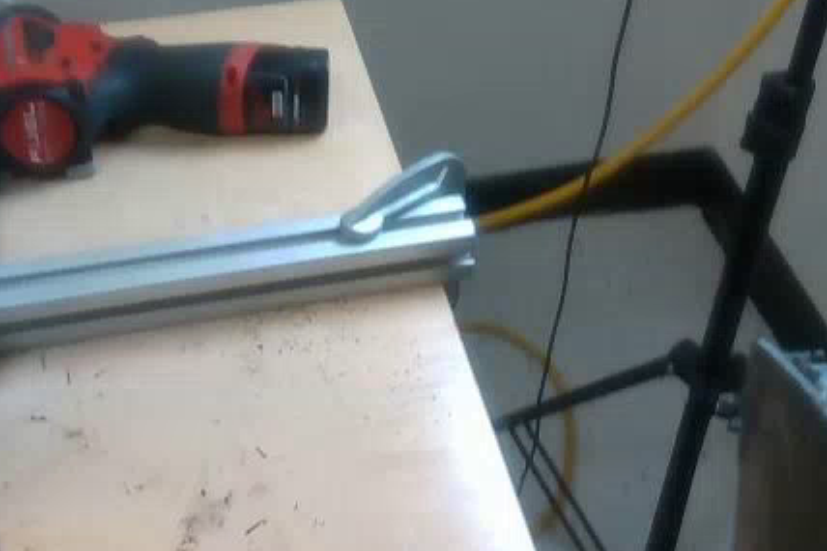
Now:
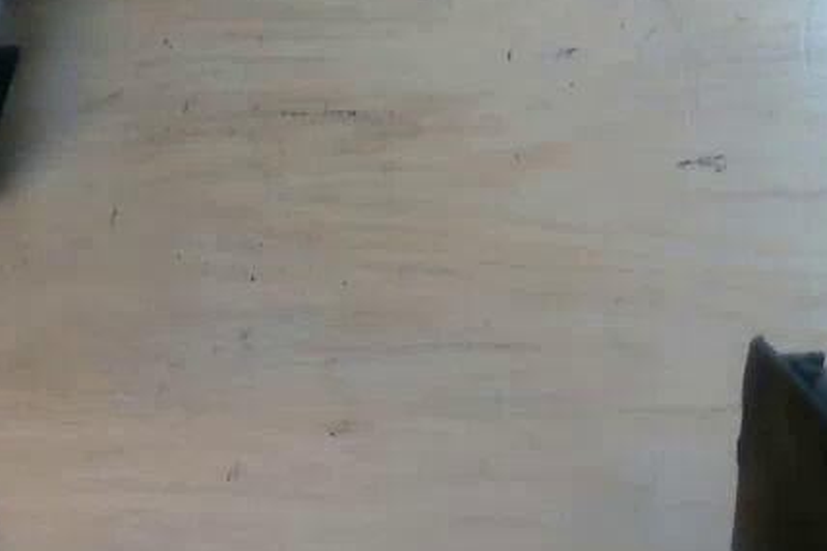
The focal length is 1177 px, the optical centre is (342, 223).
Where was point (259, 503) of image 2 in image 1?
out of view
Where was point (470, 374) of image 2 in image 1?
out of view
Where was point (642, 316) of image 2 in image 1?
out of view
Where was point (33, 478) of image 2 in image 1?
out of view
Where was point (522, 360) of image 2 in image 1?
out of view
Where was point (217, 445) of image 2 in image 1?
out of view
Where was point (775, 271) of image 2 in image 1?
out of view
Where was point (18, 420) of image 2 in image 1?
out of view
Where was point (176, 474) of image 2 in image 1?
out of view
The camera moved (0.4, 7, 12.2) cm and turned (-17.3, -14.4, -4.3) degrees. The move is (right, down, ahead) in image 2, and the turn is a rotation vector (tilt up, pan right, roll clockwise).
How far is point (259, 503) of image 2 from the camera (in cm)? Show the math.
In image 1: out of view, so can't triangulate
Depth by eye ≈ 28.6 cm
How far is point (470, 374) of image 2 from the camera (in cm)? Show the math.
In image 1: out of view, so can't triangulate
Depth by eye ≈ 29.3 cm
